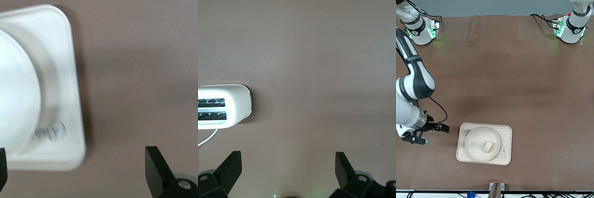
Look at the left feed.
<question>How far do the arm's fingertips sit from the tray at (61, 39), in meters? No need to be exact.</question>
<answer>Close to 0.18 m.</answer>
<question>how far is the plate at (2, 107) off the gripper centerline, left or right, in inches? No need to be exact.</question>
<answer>For the plate at (2, 107): 5 in left.</answer>
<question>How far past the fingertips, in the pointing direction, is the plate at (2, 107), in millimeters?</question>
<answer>That'd be 177 mm.</answer>
